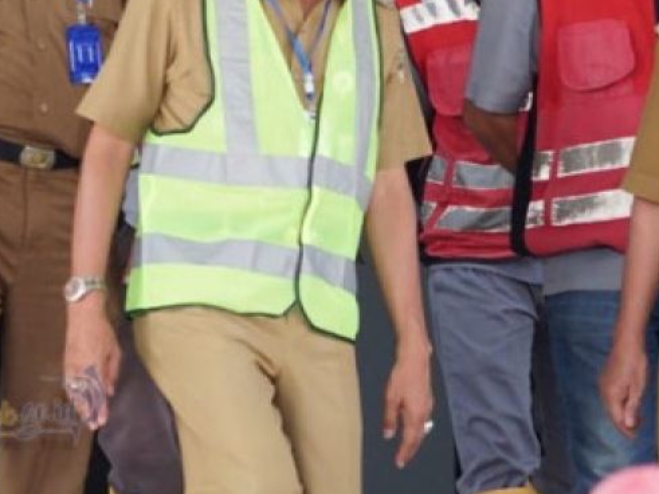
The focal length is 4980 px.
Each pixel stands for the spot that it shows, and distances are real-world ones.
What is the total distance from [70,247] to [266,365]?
1528mm

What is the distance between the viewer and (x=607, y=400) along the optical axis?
997cm

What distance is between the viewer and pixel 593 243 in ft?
35.0

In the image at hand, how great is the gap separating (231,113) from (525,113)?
1.80 metres

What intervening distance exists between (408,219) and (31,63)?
1301 mm

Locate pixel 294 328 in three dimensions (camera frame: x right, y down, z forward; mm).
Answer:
(-64, 149, 9154)

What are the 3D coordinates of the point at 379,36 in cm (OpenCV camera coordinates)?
(9, -40, 952)

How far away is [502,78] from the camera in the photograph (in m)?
10.7

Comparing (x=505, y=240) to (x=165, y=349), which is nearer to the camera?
(x=165, y=349)

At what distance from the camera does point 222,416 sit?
8889 millimetres

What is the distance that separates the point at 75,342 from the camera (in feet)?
29.9

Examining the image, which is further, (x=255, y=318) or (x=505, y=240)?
(x=505, y=240)

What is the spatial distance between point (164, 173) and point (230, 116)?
16 centimetres

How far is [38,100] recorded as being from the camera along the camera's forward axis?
10579 millimetres

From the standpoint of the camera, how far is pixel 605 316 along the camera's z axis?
10.6 metres

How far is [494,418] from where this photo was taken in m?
11.2

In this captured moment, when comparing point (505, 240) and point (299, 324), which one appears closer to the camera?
point (299, 324)

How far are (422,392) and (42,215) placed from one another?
1.43 metres

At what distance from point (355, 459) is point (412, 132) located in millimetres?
698

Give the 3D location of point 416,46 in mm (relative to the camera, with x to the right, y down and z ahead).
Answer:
(211, -485, 12037)

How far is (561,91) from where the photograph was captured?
1073cm
